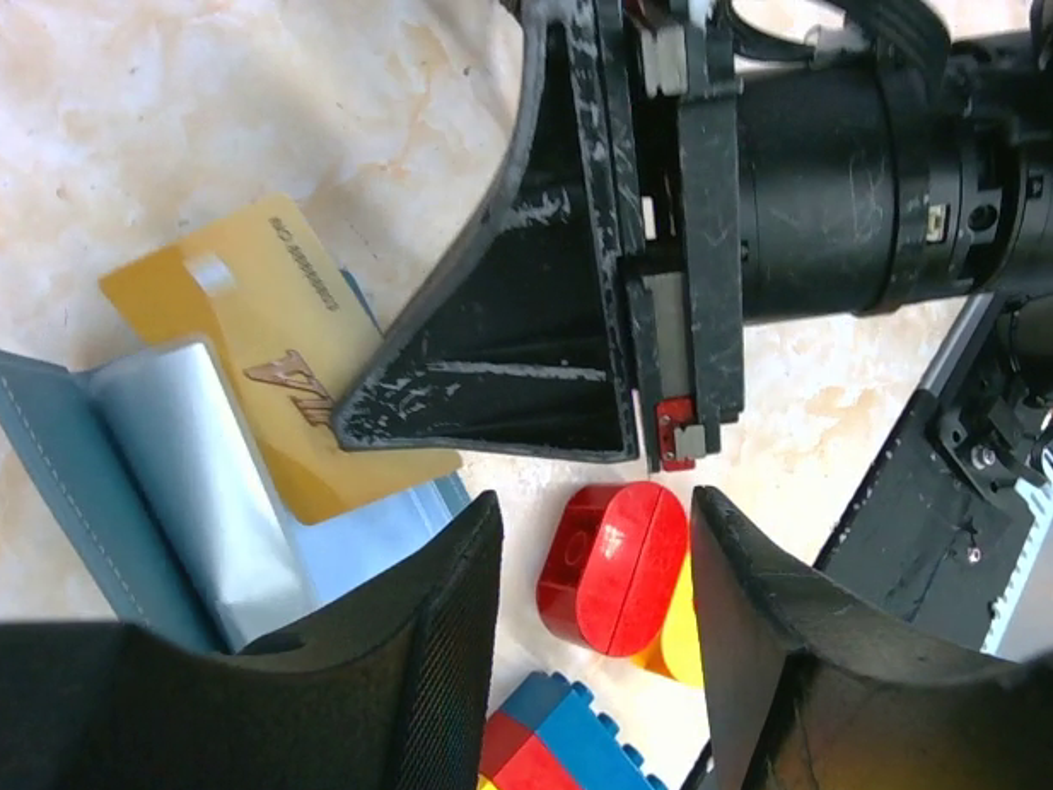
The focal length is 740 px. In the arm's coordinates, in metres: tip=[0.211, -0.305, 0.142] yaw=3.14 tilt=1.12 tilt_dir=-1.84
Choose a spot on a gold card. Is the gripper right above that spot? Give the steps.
Gold card: pixel (244, 285)
Going straight down, the gripper lands at: (426, 522)
Error right in the image: about -0.066 m
Error up in the image: about 0.052 m
Image right, in the arm's axes = (cos(yaw), sin(yaw)) = (cos(3.14), sin(3.14)) = (-1.000, 0.002)
Image up, in the arm's axes = (-sin(yaw), cos(yaw)) = (-0.002, -1.000)
Move = error right * image right + error up * image up = -0.066 * (-1.000, 0.002) + 0.052 * (-0.002, -1.000) = (0.066, -0.052) m
Target = tip + move = (0.211, -0.305) + (0.066, -0.052) = (0.277, -0.357) m
Distance to move = sqrt(0.066^2 + (-0.052)^2) = 0.084 m
Lined up (within 0.02 m)? 0.084 >= 0.02, so no
